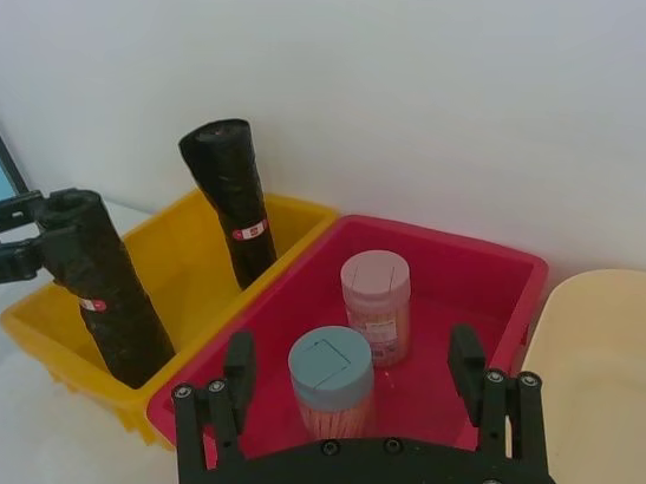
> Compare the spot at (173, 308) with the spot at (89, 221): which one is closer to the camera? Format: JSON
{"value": "spot at (89, 221)"}
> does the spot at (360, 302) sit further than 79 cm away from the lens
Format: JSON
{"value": false}
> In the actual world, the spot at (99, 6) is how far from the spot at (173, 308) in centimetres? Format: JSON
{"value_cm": 31.2}
